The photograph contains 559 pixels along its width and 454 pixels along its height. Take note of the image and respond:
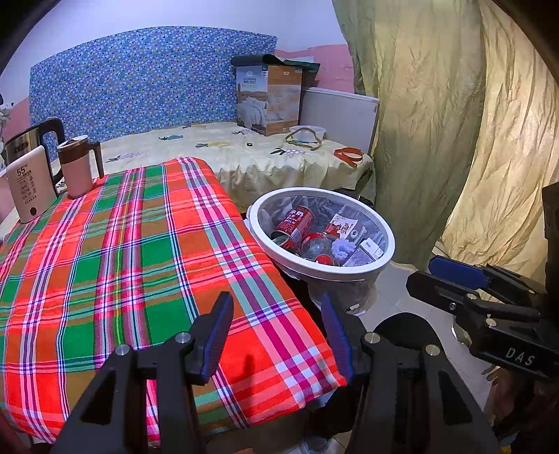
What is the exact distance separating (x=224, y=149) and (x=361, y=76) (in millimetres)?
936

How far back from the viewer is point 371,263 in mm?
267

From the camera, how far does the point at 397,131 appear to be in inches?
33.42

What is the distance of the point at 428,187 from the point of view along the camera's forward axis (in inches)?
31.22

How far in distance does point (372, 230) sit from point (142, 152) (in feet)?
3.48

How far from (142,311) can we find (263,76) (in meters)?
1.39

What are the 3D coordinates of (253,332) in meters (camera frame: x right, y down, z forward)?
(-0.020, 0.082, 0.182)

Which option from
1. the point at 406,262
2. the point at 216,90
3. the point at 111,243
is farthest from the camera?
the point at 216,90

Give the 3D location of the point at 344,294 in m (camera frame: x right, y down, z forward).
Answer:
(0.095, 0.073, 0.284)

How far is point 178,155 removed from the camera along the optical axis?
2.688ft

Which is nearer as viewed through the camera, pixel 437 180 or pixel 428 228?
pixel 437 180

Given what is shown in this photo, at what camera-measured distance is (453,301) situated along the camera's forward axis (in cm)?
9.1

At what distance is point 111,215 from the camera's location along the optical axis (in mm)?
297

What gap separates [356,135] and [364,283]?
3.702 ft

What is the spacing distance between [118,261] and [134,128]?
4.676 ft

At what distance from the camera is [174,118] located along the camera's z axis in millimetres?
1240

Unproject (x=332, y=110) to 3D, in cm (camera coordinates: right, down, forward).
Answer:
(36.5, -84.9, 117.6)

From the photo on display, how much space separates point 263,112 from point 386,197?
921mm

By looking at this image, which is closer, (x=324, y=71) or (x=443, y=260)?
(x=443, y=260)

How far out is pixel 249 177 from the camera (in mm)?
752

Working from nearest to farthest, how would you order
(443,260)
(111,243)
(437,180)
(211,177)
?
(443,260) → (111,243) → (211,177) → (437,180)

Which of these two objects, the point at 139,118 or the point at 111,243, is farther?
the point at 139,118

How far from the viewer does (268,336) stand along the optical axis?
0.594ft
